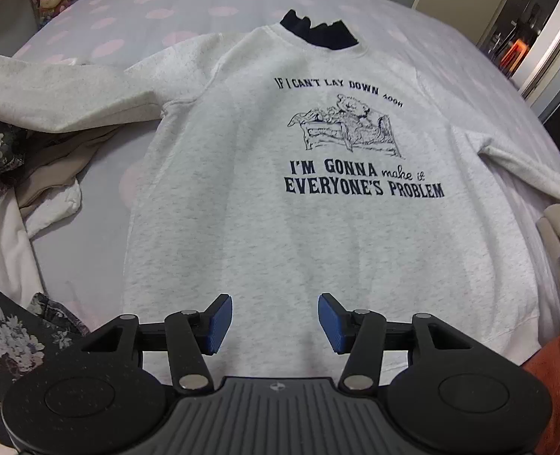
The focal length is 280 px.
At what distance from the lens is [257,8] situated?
531mm

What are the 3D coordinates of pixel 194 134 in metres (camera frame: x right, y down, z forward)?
(-0.092, -0.101, 0.281)

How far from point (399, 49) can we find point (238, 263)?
25.85 inches

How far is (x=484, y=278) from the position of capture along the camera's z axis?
276 mm

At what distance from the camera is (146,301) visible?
0.647 feet

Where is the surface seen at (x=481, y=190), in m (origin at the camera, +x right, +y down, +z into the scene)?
(0.312, -0.060, 0.349)

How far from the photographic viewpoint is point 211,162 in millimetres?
273

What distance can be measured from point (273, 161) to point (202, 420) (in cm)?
28.3

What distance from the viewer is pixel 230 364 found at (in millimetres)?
201

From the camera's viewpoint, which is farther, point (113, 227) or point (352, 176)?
point (352, 176)

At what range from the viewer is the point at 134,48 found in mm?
387

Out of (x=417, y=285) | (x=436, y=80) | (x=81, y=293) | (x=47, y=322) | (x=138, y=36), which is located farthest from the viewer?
(x=436, y=80)

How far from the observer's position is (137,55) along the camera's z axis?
377 millimetres

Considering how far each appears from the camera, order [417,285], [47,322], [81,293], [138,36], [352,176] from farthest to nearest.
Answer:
1. [138,36]
2. [352,176]
3. [417,285]
4. [81,293]
5. [47,322]

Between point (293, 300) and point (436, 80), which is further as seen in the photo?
point (436, 80)

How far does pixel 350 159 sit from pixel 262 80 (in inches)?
6.43

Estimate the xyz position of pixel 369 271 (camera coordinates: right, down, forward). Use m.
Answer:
(0.088, 0.043, 0.262)

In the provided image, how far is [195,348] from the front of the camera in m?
0.075

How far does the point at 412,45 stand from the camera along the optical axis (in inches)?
22.97

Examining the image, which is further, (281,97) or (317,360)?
(281,97)

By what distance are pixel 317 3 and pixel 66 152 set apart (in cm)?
76.9

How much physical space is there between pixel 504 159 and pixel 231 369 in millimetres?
536

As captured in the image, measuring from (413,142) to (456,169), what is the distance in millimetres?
83
